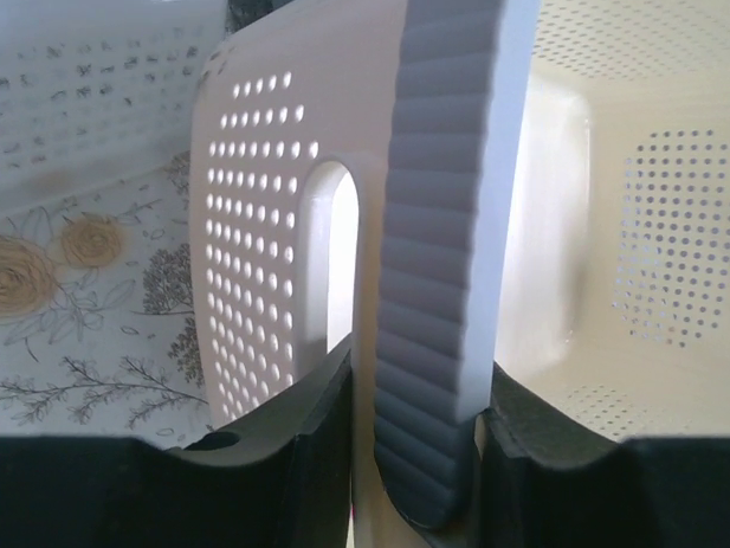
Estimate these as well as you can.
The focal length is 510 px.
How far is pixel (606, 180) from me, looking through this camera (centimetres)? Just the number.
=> 40.2
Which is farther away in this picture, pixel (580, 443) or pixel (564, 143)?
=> pixel (564, 143)
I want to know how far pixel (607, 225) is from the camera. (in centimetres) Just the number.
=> 41.2
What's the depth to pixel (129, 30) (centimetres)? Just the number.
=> 22.6
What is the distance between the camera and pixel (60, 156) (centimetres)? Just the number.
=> 27.6
